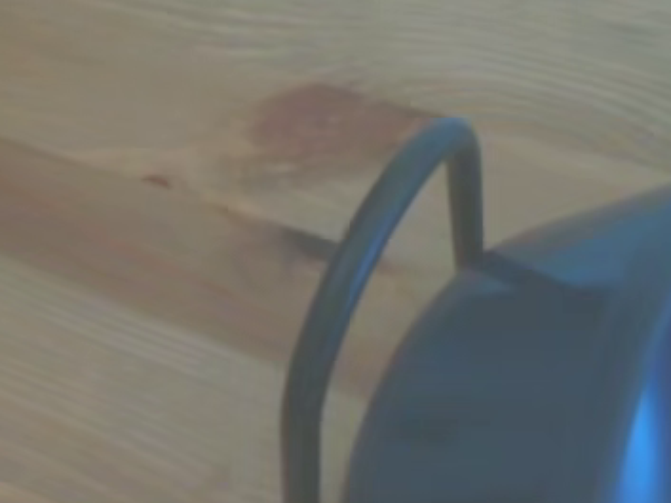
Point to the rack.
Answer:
(335,297)

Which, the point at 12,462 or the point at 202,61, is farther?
the point at 202,61

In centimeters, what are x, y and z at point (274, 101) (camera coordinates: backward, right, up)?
(-31.7, -1.6, 4.1)

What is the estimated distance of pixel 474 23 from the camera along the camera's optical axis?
0.33 metres

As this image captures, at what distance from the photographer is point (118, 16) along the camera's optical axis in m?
0.34

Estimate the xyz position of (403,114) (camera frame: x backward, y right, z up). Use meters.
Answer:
(-0.312, 0.018, 0.036)

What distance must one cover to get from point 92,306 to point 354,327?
2.55 inches

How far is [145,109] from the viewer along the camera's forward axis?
31.8cm

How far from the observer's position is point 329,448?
0.26 m

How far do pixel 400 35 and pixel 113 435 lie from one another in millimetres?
138

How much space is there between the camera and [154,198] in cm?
30.2

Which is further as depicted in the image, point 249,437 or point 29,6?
point 29,6

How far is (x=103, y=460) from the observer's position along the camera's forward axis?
26.4 cm

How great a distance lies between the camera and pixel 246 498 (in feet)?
0.84

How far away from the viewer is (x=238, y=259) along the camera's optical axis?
0.29m

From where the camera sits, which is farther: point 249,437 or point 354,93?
point 354,93

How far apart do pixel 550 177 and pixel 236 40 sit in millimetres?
97
